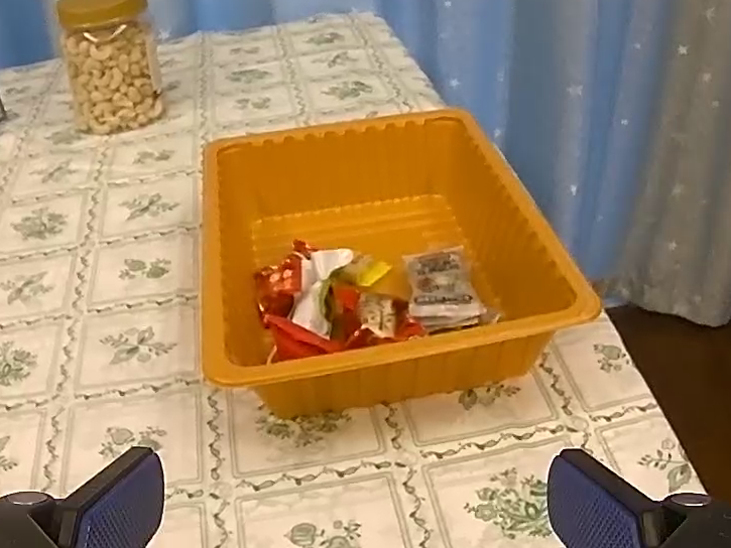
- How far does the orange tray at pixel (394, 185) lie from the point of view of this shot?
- about 0.610 meters
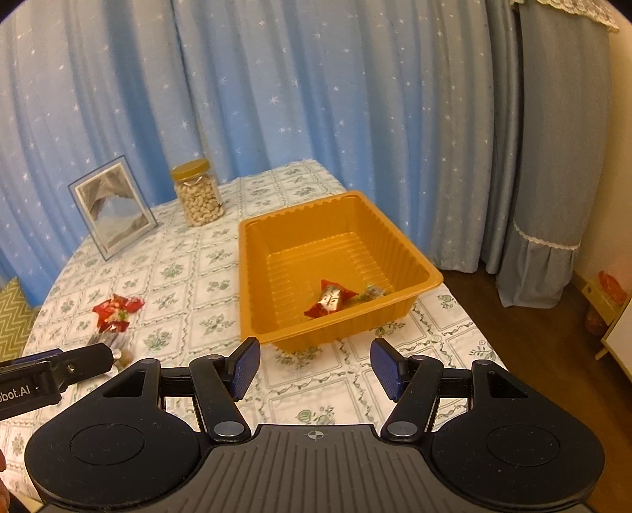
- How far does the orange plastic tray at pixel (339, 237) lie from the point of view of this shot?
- about 0.509 meters
